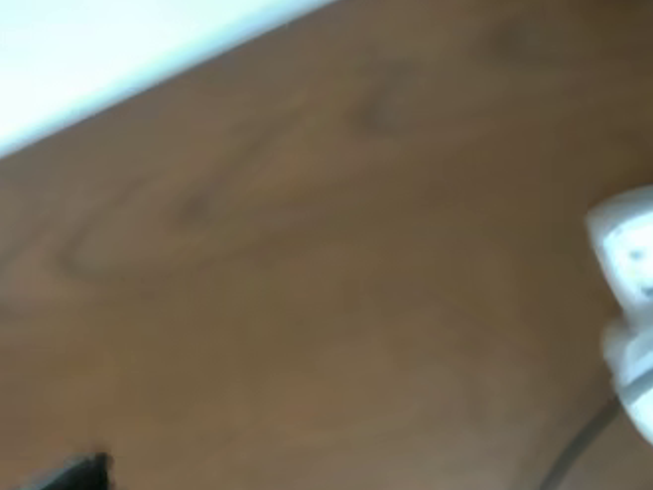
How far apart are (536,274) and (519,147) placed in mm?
74

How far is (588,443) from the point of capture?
32.0 cm

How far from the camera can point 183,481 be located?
41.6 centimetres

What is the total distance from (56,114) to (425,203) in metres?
0.291

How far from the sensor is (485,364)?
1.145 feet

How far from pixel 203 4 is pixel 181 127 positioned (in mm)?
84

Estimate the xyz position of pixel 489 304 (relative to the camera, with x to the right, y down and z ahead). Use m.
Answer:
(0.092, 0.033, 0.353)

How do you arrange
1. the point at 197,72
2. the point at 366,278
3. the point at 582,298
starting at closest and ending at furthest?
the point at 582,298 < the point at 366,278 < the point at 197,72

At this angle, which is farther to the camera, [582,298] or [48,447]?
[48,447]

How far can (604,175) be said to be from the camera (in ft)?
1.107

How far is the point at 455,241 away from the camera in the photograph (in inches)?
14.44

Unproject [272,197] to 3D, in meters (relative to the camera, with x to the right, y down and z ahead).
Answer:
(-0.033, -0.031, 0.422)

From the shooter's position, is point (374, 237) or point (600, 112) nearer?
point (600, 112)

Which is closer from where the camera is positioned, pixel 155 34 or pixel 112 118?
pixel 155 34

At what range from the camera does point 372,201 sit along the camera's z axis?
393 millimetres

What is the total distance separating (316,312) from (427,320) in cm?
7.0

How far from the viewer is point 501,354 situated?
34.6cm

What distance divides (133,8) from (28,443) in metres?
0.302

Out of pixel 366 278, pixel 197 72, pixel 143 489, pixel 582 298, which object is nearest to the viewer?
pixel 582 298

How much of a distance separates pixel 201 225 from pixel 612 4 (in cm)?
28.9

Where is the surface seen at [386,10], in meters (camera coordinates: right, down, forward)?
(0.039, -0.149, 0.410)

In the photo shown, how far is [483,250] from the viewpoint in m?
0.359

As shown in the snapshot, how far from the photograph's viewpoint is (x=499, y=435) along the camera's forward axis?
0.339 m
